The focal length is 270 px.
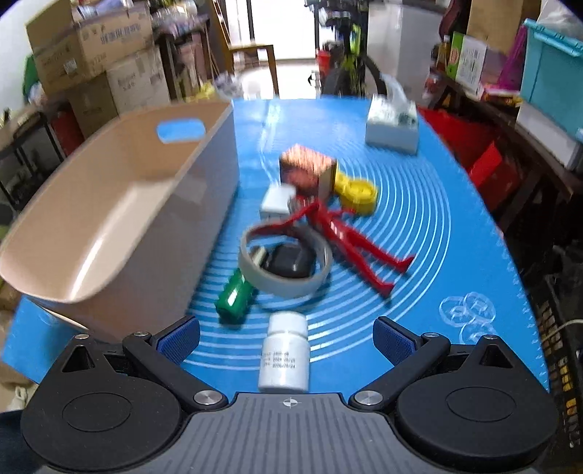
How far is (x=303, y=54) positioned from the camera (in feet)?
8.15

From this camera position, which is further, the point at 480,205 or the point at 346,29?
the point at 346,29

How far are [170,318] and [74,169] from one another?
0.790 ft

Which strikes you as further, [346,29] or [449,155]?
[346,29]

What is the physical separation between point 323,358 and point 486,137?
1.09 metres

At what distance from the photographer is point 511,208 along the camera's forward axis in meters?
0.60

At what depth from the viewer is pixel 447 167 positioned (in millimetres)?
385

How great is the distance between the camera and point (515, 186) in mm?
629

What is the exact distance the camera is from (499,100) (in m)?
0.60

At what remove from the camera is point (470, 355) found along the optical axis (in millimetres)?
70

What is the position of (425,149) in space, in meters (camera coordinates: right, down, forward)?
(0.235, -0.190, 0.418)

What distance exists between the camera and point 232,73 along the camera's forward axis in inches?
65.42

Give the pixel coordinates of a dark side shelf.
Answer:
[510, 120]

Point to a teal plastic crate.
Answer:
(554,69)

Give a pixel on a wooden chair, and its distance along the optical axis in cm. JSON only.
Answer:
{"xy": [271, 59], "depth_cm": 158.2}

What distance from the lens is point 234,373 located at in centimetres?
20.7

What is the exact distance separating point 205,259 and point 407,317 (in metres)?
0.20

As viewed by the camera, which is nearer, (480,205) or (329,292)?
(329,292)

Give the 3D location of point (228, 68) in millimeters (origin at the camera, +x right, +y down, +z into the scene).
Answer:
(-479, -1391, 1633)

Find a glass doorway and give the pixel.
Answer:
(282, 28)

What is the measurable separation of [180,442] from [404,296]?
0.793 feet
